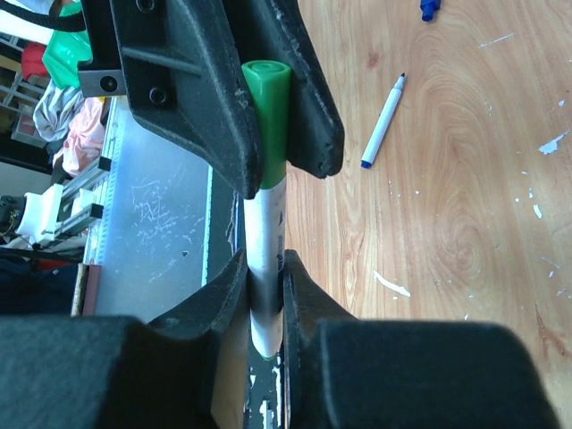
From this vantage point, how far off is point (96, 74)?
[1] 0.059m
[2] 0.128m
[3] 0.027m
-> [2]
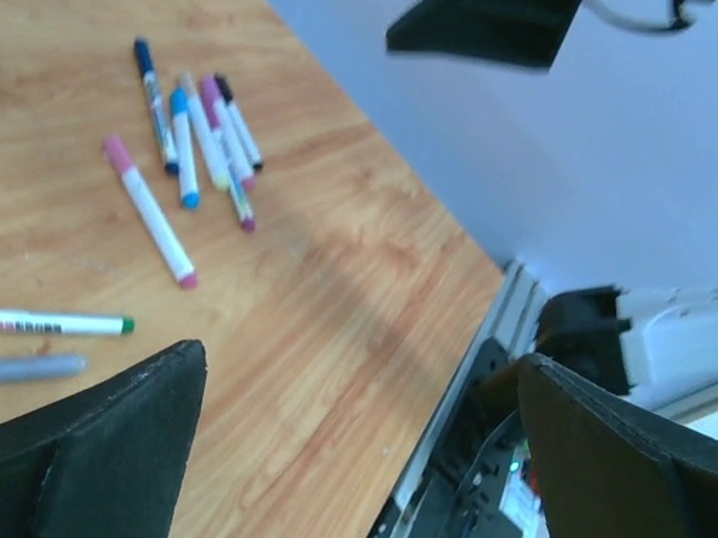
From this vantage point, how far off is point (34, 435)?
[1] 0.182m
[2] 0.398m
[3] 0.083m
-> [3]
